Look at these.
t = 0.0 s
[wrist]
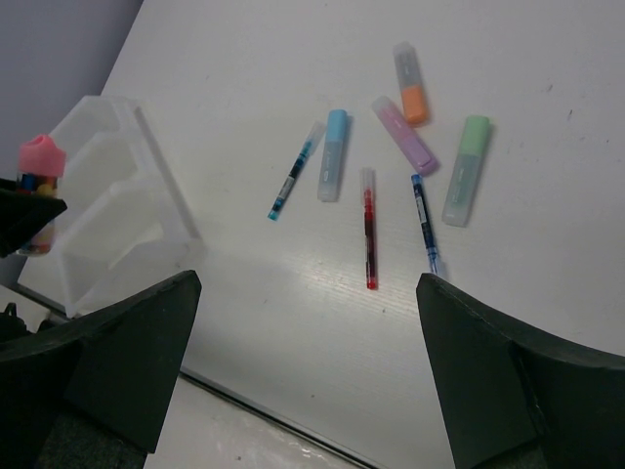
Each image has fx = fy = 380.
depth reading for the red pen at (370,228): 42 centimetres
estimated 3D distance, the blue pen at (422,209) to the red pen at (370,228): 6 centimetres
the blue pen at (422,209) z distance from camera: 40 centimetres
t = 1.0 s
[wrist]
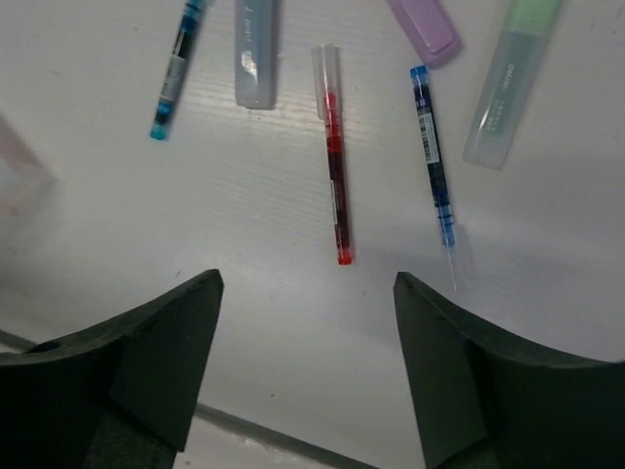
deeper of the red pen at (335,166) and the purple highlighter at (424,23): the red pen
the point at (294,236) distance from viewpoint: 27 centimetres
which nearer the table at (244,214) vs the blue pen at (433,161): the blue pen
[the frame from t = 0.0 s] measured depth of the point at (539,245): 35 centimetres
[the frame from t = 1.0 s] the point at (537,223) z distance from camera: 23 centimetres
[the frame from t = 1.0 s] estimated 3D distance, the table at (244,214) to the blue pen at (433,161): 13 centimetres
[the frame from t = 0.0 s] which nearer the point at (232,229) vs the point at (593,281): the point at (593,281)
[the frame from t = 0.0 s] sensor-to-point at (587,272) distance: 32 centimetres
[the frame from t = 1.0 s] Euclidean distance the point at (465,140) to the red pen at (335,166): 8 centimetres
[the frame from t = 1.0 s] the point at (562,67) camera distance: 21 centimetres
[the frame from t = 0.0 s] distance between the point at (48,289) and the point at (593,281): 79 centimetres
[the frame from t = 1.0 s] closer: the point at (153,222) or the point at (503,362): the point at (503,362)
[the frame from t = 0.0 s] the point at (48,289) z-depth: 66 centimetres
